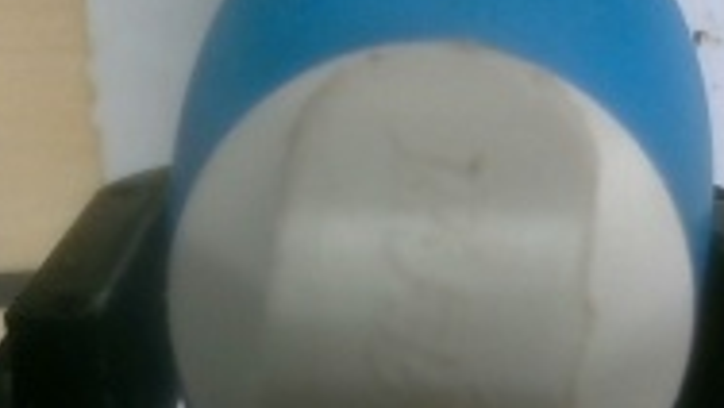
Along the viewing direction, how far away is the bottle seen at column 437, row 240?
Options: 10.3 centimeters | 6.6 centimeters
6.6 centimeters
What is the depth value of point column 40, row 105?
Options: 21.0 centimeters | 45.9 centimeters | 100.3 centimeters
45.9 centimeters
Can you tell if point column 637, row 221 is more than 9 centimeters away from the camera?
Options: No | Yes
No
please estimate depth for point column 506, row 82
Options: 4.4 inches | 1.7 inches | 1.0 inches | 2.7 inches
2.7 inches
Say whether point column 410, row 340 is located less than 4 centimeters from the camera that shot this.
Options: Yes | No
No
